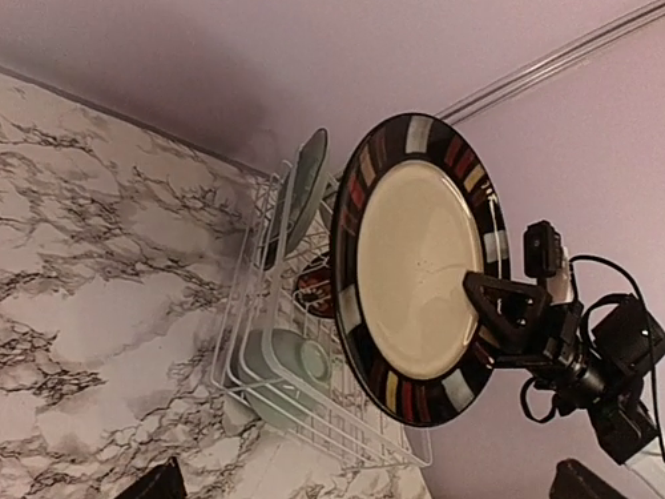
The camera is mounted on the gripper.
Query: What is the depth value of point (65, 33)? I need it in millimetres. No need to be exact.
Result: 386 mm
Query: Can you tell how far point (604, 268) is from the camera? I need it in millimetres. No need to be exact.
Result: 676 mm
Query: How far away does point (555, 363) sit from the point where this was shot? I need it in millimetres. No need to be exact.
Result: 330 mm
Query: Estimate how far from the lens point (299, 16) is. I need it in millimetres. No need to be exact.
Result: 502 mm
Query: depth from camera for point (83, 238)
I need it in millimetres. No need to be exact.
Result: 386 mm
Query: Estimate the distance from the camera to point (647, 361). I need it in millimetres. No need to be exact.
Result: 350 mm
Query: What distance is point (0, 149) from the camera at? I need it in millimetres. No need to be exact.
Result: 335 mm
